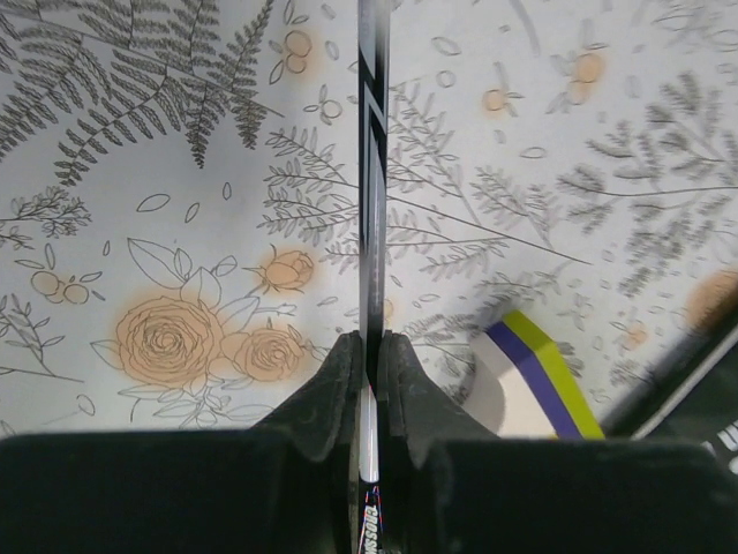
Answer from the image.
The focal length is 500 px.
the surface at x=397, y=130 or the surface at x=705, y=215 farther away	the surface at x=705, y=215
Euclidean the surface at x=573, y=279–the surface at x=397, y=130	5 inches
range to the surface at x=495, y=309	9 inches
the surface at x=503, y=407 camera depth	9 inches
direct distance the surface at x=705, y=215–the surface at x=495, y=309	5 inches
